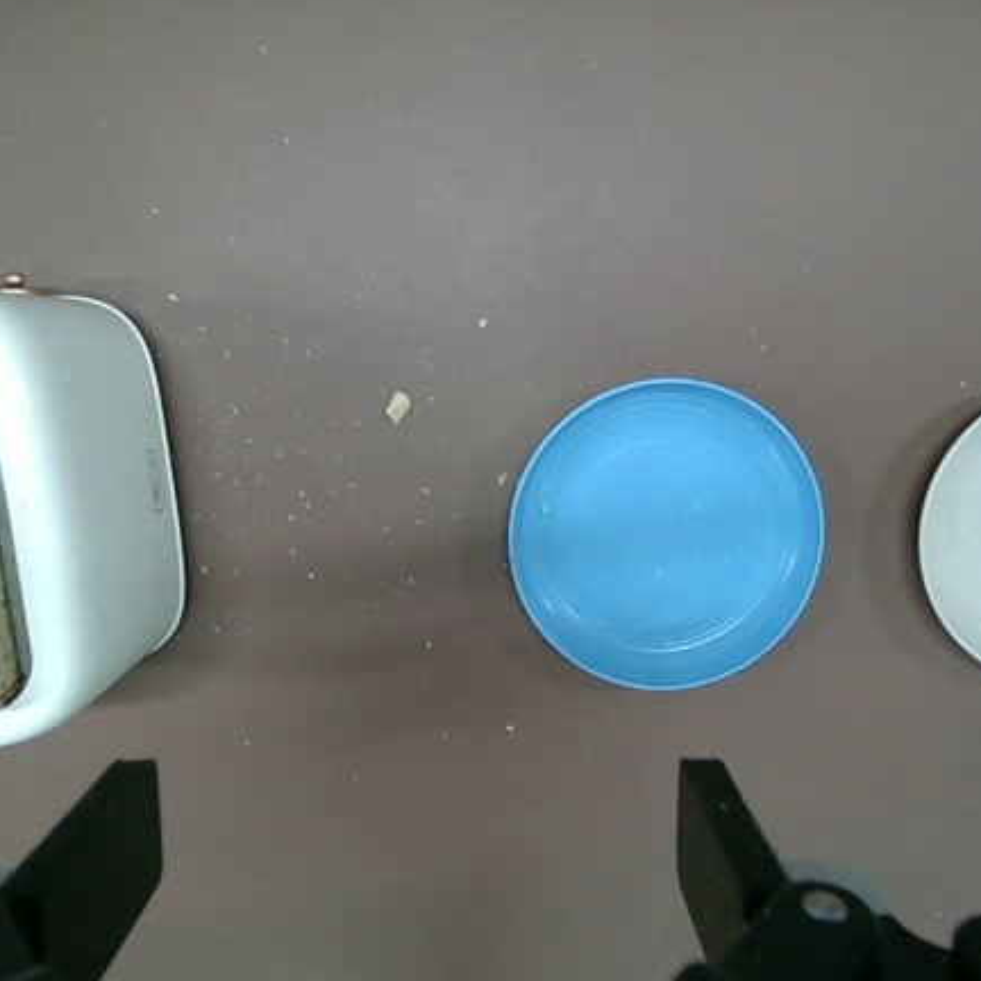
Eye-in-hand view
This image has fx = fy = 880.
### camera to the white toaster at (19, 373) distance pls
Round it.
40 centimetres

### What's the camera's distance to the blue plate at (668, 505)? Round it.
56 centimetres

### would the blue plate at (668, 505) be more than 40 centimetres across
no

